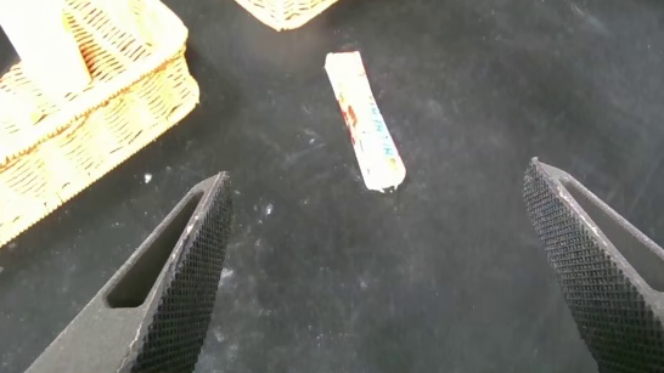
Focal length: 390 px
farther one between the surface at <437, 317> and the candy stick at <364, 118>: candy stick at <364, 118>
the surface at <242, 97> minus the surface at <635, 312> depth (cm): 26.1
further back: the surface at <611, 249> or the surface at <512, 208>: surface at <512, 208>
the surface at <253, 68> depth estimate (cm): 35.0
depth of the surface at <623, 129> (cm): 36.6
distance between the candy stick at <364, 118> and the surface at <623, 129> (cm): 26.0
